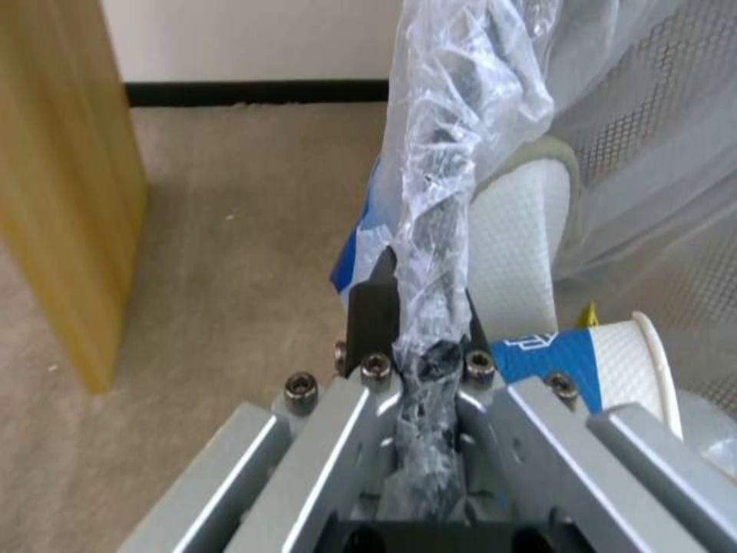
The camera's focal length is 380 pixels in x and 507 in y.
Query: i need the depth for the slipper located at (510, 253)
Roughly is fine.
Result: 17 centimeters.
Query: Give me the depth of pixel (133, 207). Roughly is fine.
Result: 67 centimeters.
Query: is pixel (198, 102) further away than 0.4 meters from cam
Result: Yep.
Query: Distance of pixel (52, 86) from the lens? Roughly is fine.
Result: 42 centimeters.
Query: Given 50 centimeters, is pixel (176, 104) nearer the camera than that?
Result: Nope.
